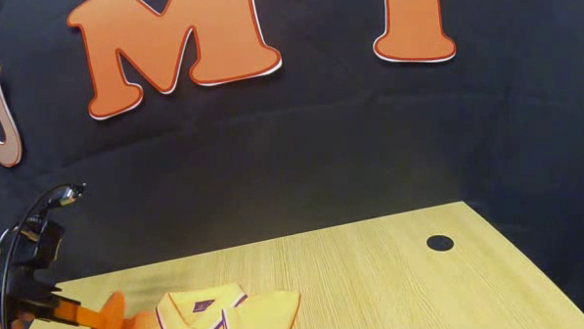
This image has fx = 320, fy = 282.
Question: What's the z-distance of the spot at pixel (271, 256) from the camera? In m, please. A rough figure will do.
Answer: Its depth is about 0.60 meters.

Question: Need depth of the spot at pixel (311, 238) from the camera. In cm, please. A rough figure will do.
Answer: That's 63 centimeters.

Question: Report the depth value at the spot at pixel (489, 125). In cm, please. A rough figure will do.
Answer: Roughly 55 centimeters.

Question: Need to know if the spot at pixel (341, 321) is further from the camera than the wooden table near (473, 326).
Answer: Yes

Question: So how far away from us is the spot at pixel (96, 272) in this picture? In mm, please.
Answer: Around 644 millimeters.

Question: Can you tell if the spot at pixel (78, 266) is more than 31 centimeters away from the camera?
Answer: Yes

